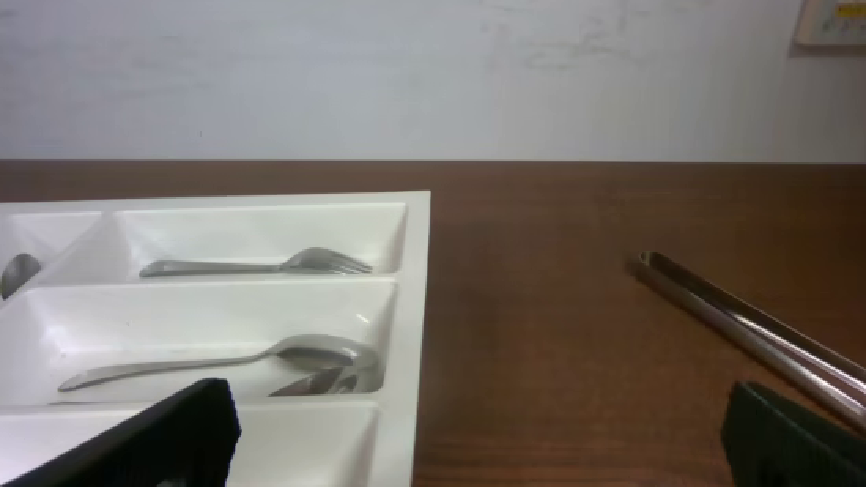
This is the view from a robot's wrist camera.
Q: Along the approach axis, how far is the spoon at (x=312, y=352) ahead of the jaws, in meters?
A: 0.191 m.
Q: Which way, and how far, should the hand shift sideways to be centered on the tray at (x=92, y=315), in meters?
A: Left: 0.254 m.
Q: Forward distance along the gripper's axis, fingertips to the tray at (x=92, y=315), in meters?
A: 0.203 m.
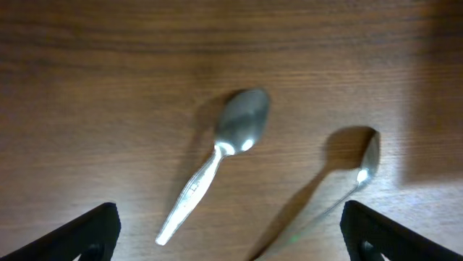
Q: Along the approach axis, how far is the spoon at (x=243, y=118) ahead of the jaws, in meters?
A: 0.064 m.
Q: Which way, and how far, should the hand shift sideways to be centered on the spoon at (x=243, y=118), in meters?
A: Right: 0.008 m.
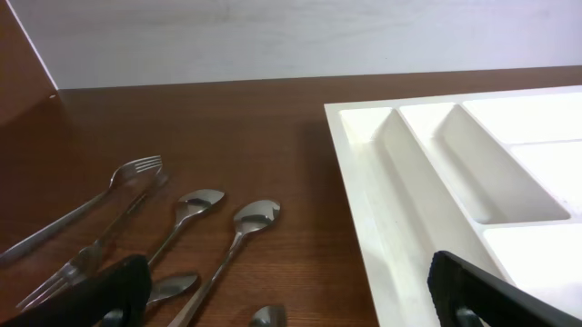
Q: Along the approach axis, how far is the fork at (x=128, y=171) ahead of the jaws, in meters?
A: 0.283 m.
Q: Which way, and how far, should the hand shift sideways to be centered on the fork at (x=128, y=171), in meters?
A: Left: 0.222 m.
